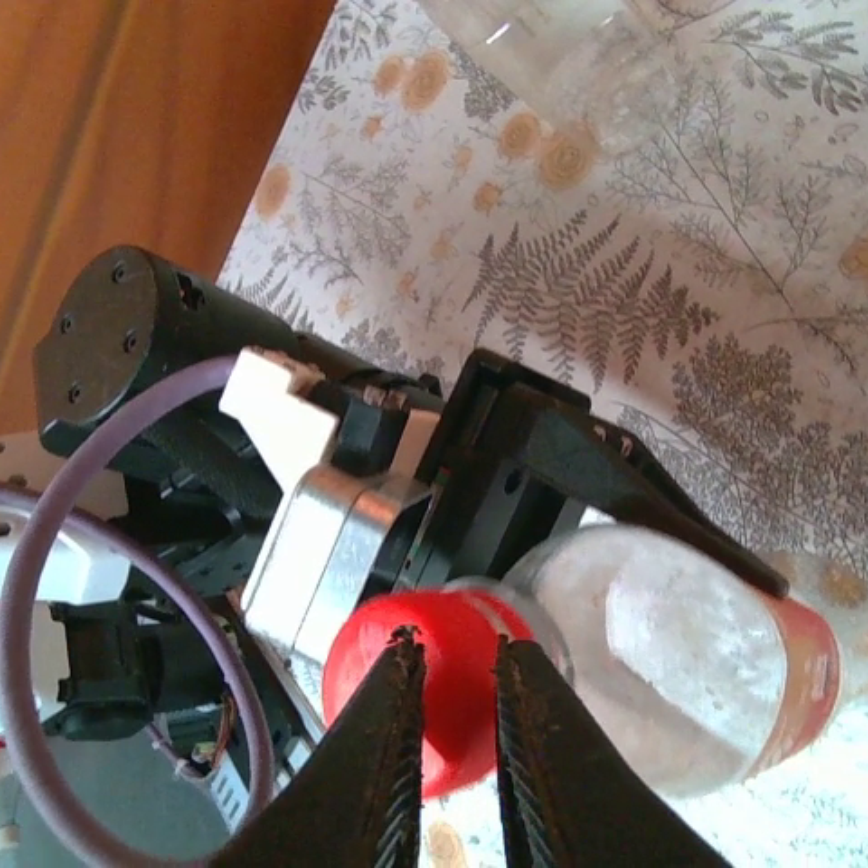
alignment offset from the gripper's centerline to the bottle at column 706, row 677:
55 mm right / 43 mm down
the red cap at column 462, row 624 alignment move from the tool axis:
0 mm right / 3 mm up
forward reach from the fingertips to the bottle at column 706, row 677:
42 mm
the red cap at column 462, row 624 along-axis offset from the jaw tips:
6 mm
